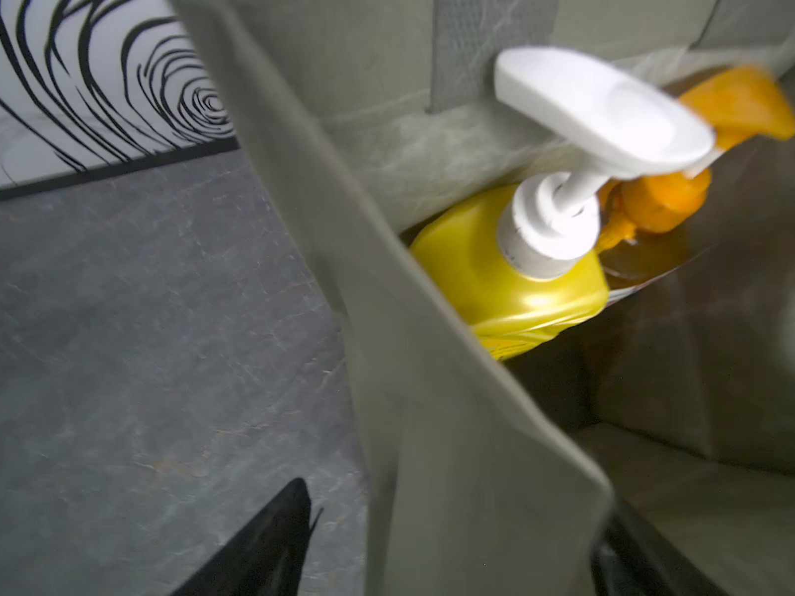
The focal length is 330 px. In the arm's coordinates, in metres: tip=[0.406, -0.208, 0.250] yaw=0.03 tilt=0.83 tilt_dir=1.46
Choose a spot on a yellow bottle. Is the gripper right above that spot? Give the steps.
Yellow bottle: at (509, 259)
Where the gripper would land: (405, 448)
Gap right in the picture ≈ 0.027 m
Gap up in the picture ≈ 0.075 m
Picture right, in the arm's axes = (cos(yaw), sin(yaw)) = (cos(0.03), sin(0.03)) = (1.000, 0.030)
Picture up, in the arm's axes = (-sin(yaw), cos(yaw)) = (-0.030, 1.000)
Move = gap right · picture right + gap up · picture up = 0.027 · (1.000, 0.030) + 0.075 · (-0.030, 1.000) = (0.025, 0.076) m
New position = tip + move = (0.406, -0.208) + (0.025, 0.076) = (0.431, -0.132) m
Length of the move = √(0.025² + 0.076²) = 0.080 m
Lined up (within 0.02 m)? 0.080 ≥ 0.02, so no
